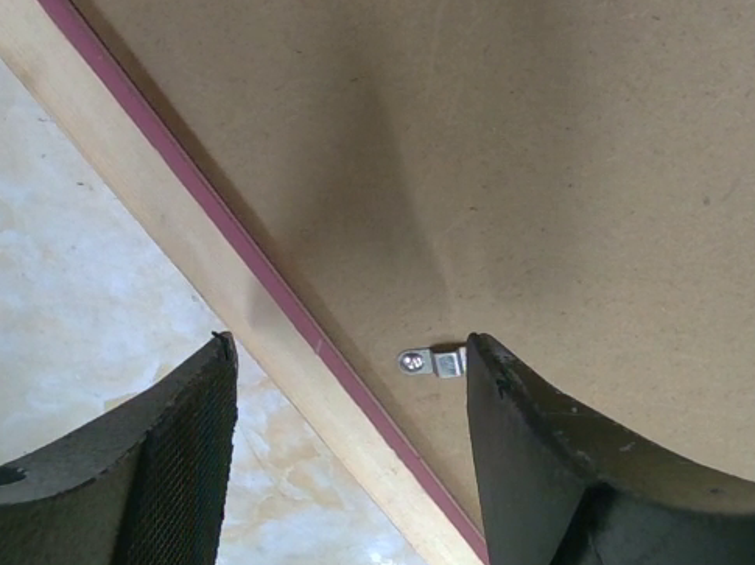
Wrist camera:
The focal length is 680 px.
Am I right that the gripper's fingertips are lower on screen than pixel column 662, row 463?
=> No.
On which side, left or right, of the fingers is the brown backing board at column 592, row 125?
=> right
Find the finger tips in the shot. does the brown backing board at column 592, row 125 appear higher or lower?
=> Higher.
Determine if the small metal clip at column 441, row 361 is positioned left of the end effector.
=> No.
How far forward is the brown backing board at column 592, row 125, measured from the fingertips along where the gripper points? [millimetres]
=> 34
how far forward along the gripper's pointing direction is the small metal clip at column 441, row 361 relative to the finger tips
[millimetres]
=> 13
